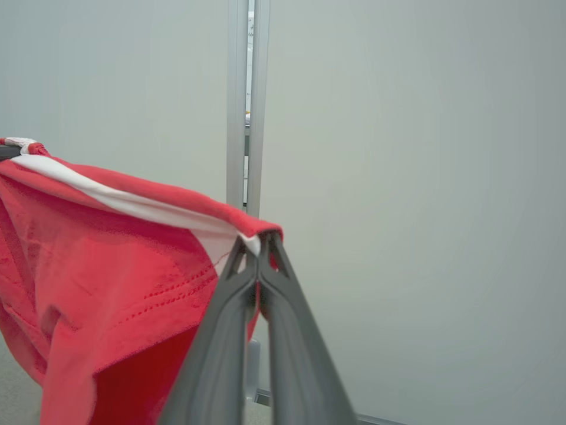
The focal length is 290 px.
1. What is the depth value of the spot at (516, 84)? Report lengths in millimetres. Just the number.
498
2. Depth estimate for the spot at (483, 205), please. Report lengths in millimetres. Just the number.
551
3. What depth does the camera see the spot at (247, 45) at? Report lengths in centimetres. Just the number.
50.0
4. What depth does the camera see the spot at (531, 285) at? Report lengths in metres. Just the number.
0.572
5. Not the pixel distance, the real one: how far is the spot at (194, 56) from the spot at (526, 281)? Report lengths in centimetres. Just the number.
74.4
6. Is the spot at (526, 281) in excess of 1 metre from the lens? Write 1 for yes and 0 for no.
0
